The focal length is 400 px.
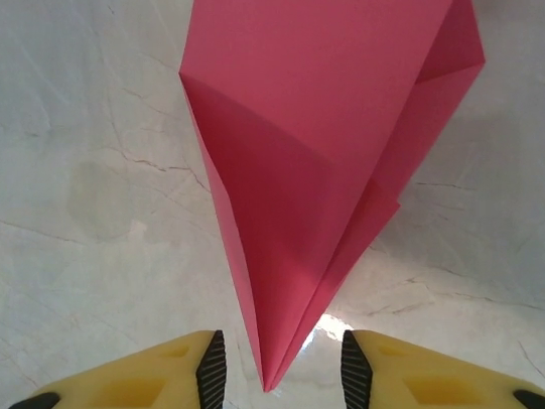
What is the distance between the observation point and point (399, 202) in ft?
0.414

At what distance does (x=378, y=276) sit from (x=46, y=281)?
0.169 m

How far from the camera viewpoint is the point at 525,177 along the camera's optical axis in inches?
4.36

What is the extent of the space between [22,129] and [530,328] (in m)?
0.230

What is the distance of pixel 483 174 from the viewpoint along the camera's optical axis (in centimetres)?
11.5

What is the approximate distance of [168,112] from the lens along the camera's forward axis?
15.9 centimetres

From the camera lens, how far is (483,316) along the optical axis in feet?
0.394

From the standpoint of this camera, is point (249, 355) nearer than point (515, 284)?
No

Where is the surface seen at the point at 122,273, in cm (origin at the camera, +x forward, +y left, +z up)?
(18.1, 6.8, -3.1)

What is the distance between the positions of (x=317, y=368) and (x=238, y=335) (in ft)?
0.111

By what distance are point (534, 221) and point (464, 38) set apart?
0.183 ft

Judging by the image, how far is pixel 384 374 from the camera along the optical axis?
0.068 m

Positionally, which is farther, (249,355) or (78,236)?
(78,236)

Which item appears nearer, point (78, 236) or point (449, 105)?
point (449, 105)

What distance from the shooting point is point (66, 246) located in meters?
0.194

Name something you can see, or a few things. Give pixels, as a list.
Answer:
- plane (311, 129)

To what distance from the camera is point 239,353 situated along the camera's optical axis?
159mm

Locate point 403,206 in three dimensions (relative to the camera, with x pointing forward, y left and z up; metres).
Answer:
(0.126, -0.042, 0.000)
